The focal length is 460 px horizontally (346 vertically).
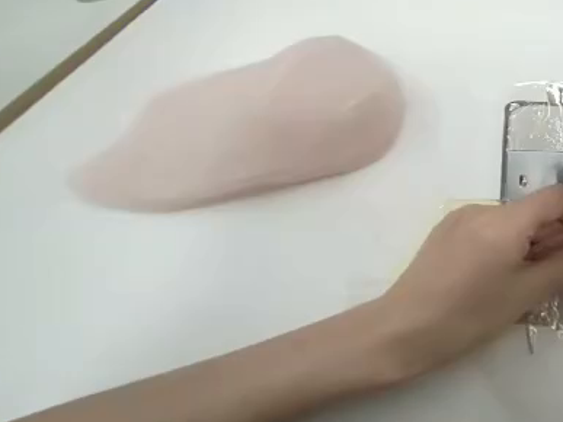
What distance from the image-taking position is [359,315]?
0.780 feet

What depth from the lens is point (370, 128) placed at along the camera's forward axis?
1.025 feet

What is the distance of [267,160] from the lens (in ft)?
1.063

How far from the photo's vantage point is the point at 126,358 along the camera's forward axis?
1.274ft

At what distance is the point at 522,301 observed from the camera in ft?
0.682

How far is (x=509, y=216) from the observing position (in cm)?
20.4
